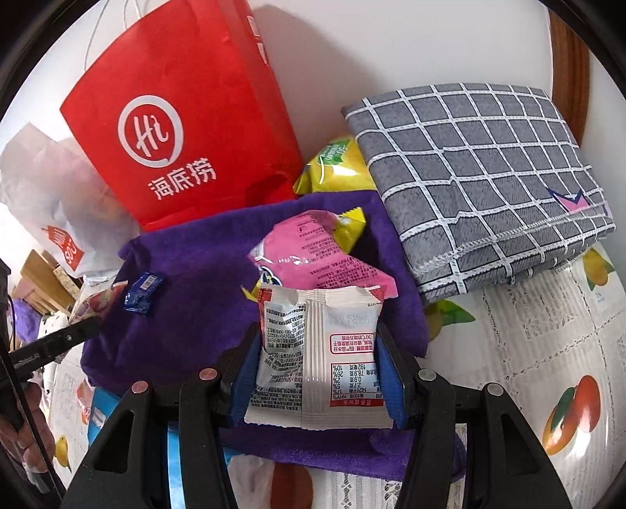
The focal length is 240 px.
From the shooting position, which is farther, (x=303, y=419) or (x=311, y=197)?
(x=311, y=197)

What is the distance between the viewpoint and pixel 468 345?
0.14 metres

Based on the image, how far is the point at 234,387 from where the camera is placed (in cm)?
7.1

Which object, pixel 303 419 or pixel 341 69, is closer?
pixel 303 419

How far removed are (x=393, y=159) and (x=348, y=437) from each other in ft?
0.69

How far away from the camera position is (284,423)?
0.09m

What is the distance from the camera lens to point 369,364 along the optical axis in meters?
0.10

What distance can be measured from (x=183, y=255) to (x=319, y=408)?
247 mm

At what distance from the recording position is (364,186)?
21.1cm

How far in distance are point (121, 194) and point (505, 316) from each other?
1.373 ft

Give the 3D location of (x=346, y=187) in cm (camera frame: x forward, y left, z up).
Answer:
(22.0, -2.7, 7.5)

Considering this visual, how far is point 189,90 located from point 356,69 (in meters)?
0.20

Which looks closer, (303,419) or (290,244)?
(303,419)

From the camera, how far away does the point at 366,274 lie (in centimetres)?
13.5

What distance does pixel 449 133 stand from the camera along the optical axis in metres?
0.20

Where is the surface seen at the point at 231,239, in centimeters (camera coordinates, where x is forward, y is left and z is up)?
(24.9, 9.5, 2.9)

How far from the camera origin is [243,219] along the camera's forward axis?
237mm

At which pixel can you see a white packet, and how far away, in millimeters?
(317, 352), 102 millimeters
